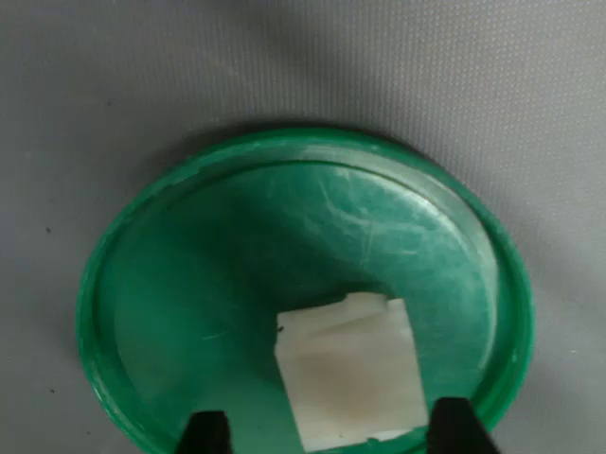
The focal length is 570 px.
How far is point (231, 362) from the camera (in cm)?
12.3
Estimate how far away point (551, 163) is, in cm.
10.7
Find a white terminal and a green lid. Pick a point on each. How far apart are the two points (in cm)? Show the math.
White terminal: at (347, 374), depth: about 11.3 cm
Green lid: at (283, 236), depth: about 11.0 cm
Offset across the image: about 3.0 cm
Depth offset = 11.3 - 11.0 = 0.3 cm
Distance = sqrt(offset across the image^2 + depth offset^2) = sqrt(3.0^2 + 0.3^2) = 3.0 cm
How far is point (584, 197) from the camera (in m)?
0.110
